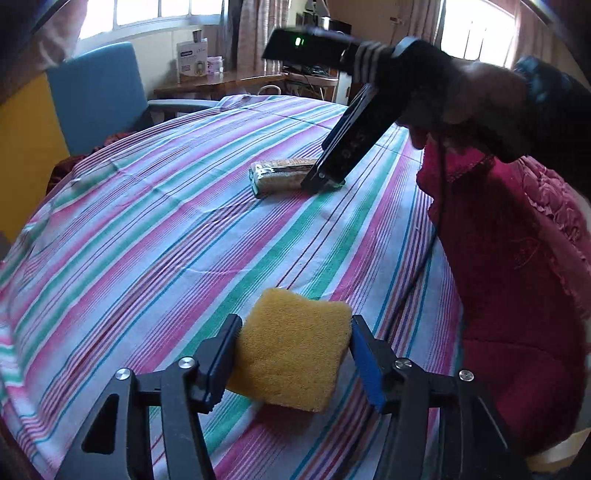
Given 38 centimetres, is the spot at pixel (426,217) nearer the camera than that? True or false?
true

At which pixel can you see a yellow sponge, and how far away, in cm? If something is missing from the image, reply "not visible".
(292,355), 10 centimetres

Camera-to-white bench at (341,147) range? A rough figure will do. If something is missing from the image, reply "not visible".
not visible

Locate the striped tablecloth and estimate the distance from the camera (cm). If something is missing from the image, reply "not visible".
(148,240), 19 centimetres

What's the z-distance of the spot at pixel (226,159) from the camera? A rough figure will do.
29 centimetres

